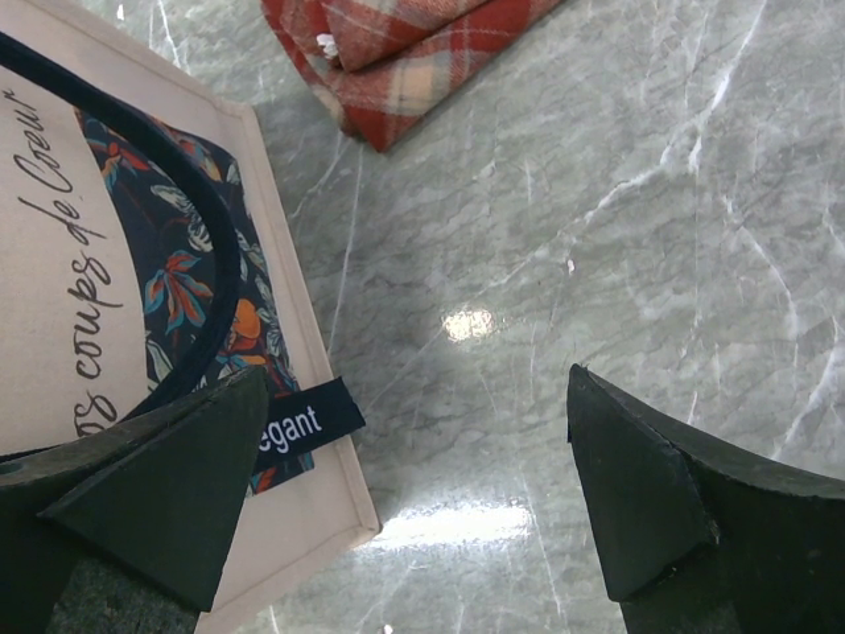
Input: which closer to fingertip, the red checked cloth seen at 338,42 or the canvas bag seen at 304,522
Output: The canvas bag, it's closer.
